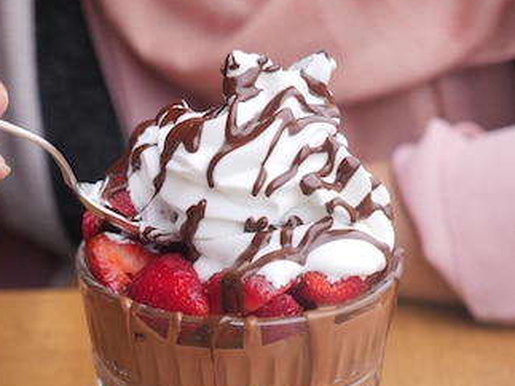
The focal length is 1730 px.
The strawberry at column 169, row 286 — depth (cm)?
58.0 centimetres
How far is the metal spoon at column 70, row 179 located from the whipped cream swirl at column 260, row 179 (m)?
0.084 metres
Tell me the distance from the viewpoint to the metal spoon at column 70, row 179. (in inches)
25.2 inches
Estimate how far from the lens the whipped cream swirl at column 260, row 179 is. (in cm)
59.2 centimetres
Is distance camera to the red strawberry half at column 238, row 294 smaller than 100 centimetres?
yes
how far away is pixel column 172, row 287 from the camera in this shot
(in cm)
57.9 centimetres
